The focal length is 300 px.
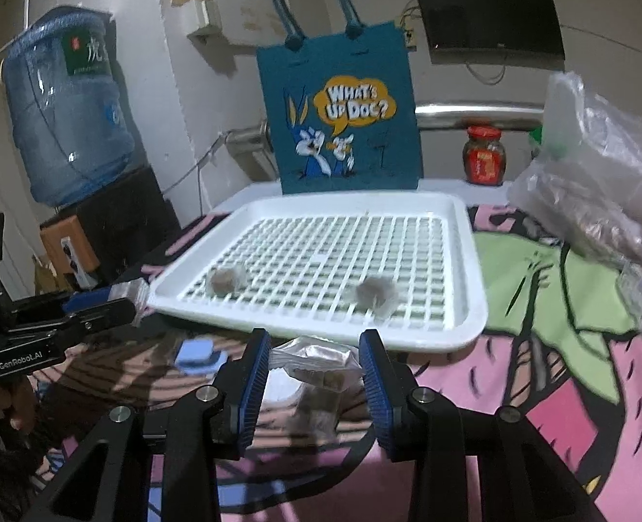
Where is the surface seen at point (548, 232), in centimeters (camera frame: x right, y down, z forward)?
(28.9, -3.5, 29.7)

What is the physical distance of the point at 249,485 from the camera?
0.137m

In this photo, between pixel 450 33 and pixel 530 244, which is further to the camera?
pixel 450 33

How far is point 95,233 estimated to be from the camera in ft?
1.382

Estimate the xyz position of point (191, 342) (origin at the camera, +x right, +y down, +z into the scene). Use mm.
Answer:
(-104, 66, 219)

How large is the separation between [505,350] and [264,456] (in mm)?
184

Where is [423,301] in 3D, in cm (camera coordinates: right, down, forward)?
(8.5, 3.4, 23.8)

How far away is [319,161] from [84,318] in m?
0.456

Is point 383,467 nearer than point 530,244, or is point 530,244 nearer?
point 383,467

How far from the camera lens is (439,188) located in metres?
0.484

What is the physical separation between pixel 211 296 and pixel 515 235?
0.355 m

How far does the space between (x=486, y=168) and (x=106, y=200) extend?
0.688m

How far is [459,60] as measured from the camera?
1.150 m

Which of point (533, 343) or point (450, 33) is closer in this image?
point (533, 343)

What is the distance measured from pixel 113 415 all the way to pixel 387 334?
157mm

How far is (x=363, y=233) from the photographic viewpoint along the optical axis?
0.356 meters

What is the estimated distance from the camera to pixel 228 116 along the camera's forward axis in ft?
2.093

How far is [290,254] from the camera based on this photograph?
13.47 inches

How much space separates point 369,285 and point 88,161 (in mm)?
523

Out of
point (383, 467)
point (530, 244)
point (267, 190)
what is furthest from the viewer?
point (267, 190)

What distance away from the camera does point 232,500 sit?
128 millimetres

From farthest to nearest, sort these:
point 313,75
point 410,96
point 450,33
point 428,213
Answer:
point 450,33 → point 313,75 → point 410,96 → point 428,213

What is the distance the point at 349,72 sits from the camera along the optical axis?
1.386 feet
